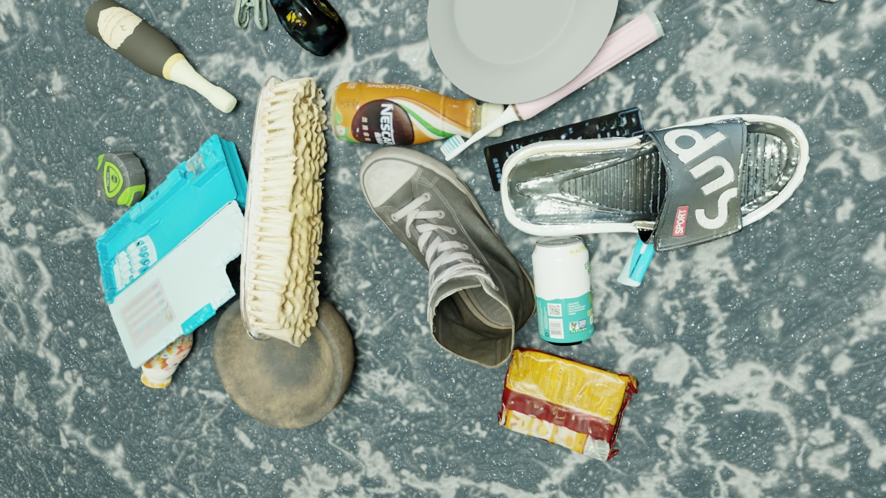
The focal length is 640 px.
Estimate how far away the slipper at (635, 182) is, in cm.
56.1
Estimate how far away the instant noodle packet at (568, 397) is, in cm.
66.2
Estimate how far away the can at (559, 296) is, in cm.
62.5
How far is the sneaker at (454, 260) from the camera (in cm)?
61.1
